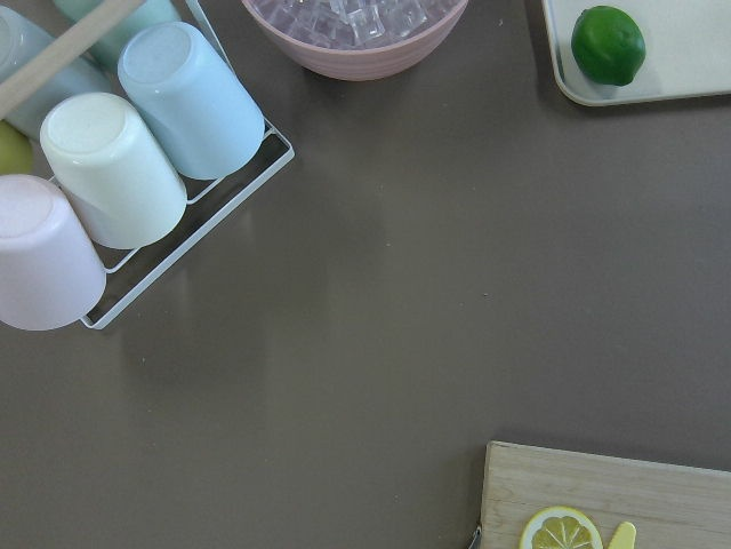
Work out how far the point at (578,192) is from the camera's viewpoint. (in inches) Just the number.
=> 17.7
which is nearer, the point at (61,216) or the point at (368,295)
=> point at (61,216)
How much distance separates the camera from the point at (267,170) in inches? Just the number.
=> 18.0
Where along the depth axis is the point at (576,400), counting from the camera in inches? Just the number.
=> 16.4
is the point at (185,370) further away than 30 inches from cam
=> No
